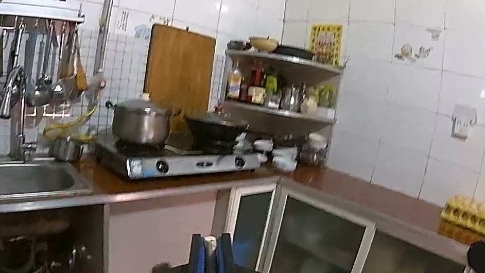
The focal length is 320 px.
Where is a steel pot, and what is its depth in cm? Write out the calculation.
Location: (139, 122)
Opposite edges: (112, 127), (170, 116)
Apparent span = sqrt((170 - 112)**2 + (127 - 116)**2) = 59 px
True span ~ 24.7 cm
Distance = focal length * true span / apparent span = 320 * 24.7 / 59 = 134.0 cm
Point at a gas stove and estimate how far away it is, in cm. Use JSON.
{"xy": [177, 157], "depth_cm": 125.7}
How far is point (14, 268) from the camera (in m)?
1.16
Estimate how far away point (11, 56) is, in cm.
109.5
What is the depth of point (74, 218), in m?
1.06
